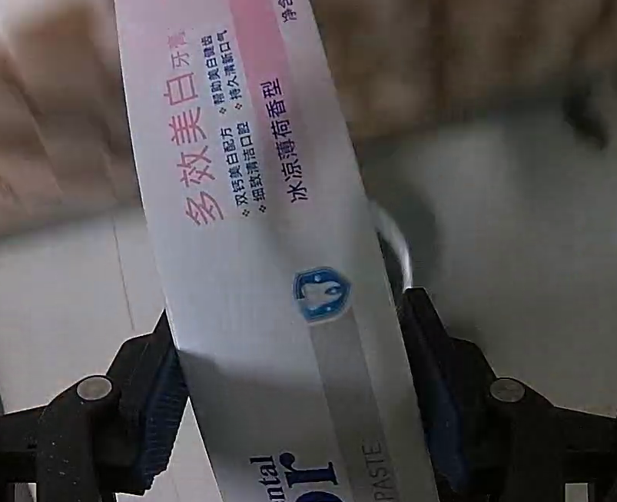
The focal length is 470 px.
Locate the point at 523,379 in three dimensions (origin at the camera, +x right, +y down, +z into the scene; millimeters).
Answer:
(401, 254, 810)

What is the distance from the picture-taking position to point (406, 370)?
90mm

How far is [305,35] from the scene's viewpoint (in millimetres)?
93

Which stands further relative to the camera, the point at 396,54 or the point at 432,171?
the point at 432,171

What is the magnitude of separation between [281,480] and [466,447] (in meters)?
0.040

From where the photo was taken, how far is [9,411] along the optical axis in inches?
44.51

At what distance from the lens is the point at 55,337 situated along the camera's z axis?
106.3 cm

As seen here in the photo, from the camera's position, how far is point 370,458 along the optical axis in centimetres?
8.9

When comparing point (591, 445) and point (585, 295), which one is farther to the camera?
point (585, 295)

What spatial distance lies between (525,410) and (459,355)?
0.061 feet

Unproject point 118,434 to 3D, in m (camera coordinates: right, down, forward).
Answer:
(-0.033, 0.033, 0.074)

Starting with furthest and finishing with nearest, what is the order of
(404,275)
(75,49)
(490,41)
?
(404,275) > (490,41) > (75,49)

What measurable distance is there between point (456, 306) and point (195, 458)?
650 mm

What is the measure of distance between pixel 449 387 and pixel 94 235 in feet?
3.510

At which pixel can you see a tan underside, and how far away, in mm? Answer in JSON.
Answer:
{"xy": [457, 16], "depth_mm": 224}

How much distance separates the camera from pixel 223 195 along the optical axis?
95mm

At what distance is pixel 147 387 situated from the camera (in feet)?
0.270

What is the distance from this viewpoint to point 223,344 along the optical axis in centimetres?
9.4
